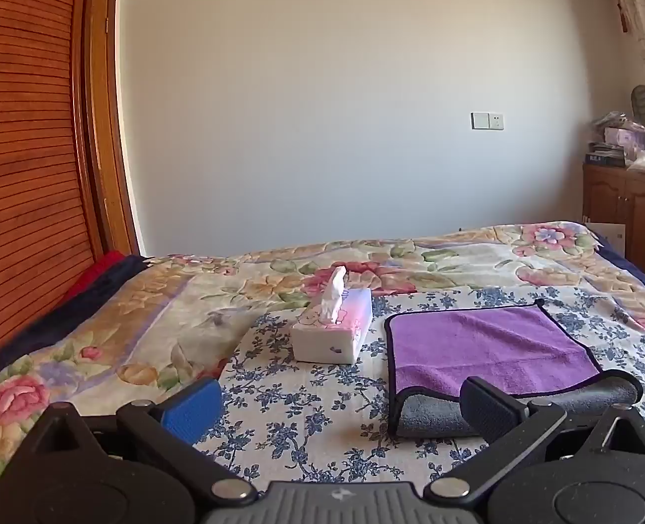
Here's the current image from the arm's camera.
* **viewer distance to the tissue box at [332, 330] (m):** 0.475
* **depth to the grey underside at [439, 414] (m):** 0.324
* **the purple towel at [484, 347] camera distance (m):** 0.469
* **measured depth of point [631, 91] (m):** 1.405
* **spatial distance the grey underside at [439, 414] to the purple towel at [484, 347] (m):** 0.185
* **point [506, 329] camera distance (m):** 0.508
